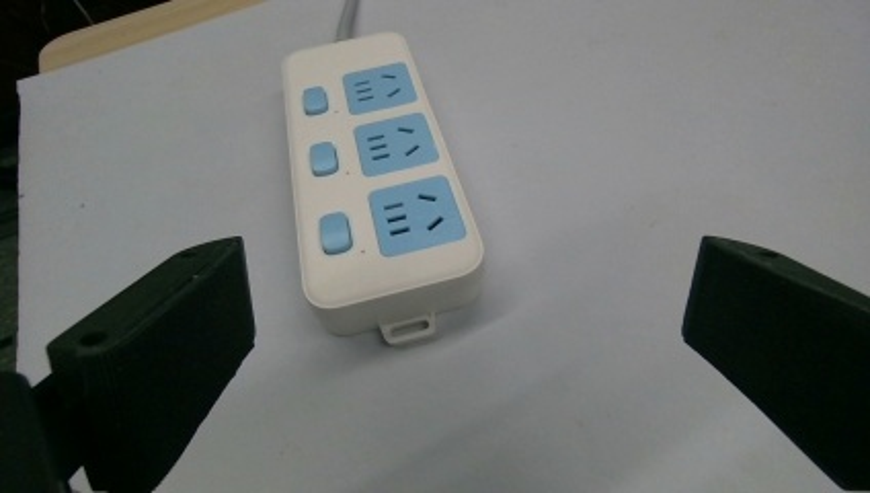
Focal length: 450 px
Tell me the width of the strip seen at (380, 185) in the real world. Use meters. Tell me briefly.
In reality, the strip seen at (380, 185) is 0.069 m wide.
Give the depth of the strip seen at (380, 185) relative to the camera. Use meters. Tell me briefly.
The strip seen at (380, 185) is at a depth of 0.188 m.
